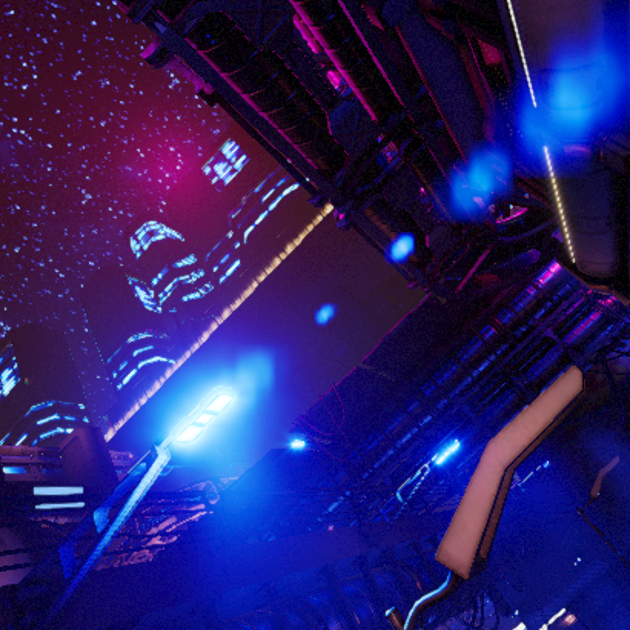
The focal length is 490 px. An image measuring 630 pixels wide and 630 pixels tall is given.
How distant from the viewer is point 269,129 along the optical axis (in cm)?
769

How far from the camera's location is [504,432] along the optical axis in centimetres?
283

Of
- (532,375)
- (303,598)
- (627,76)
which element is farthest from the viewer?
(532,375)

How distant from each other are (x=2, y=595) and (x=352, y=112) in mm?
7968

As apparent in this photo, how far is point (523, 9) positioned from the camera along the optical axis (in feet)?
13.3

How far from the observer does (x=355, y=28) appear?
7314mm

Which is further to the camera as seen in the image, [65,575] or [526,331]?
[526,331]

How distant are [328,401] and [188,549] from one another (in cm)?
1012

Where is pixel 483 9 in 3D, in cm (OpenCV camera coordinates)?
(232, -419, 630)

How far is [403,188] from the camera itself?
406 inches

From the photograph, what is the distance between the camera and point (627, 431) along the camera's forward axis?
28.9 meters

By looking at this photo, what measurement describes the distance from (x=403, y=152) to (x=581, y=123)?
4.74m

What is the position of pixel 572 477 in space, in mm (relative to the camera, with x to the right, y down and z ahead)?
(16144, 10018, 29931)

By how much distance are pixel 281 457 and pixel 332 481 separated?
12.2 feet

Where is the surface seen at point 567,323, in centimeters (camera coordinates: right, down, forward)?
(1163, 35, 2157)

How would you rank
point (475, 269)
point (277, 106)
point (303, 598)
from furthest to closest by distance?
1. point (475, 269)
2. point (303, 598)
3. point (277, 106)

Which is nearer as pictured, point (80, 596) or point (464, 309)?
point (80, 596)

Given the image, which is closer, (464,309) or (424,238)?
(424,238)

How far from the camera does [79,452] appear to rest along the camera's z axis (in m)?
74.8

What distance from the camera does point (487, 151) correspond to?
11.0 metres

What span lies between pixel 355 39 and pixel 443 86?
7.68 ft

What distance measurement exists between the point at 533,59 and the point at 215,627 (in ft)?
27.2

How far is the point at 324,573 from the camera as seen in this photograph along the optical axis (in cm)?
1036
